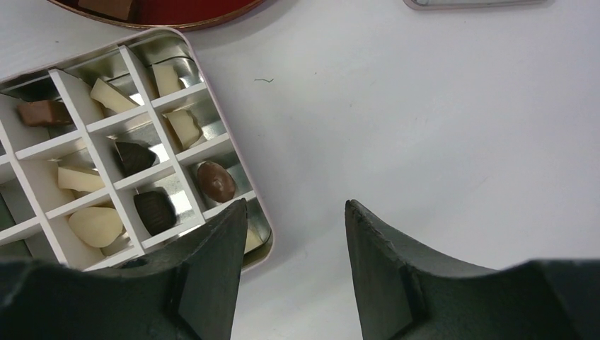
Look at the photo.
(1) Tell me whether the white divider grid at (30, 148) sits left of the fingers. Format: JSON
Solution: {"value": true}
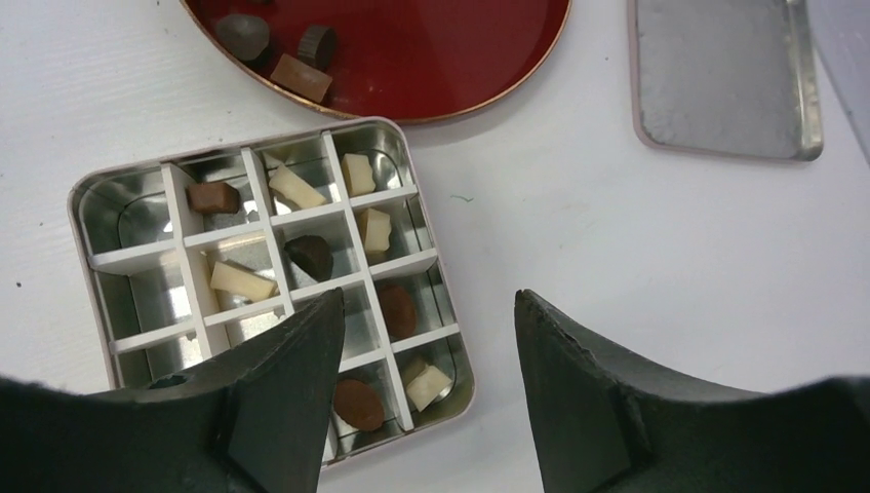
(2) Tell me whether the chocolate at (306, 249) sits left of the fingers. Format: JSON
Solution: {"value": true}
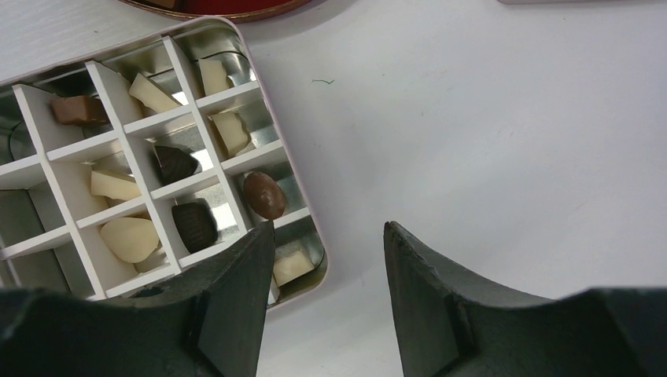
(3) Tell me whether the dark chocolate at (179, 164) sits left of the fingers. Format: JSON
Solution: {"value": true}
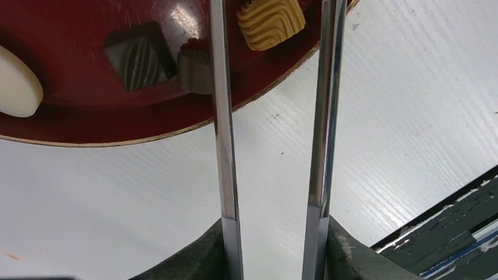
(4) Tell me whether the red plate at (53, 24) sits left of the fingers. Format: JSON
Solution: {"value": true}
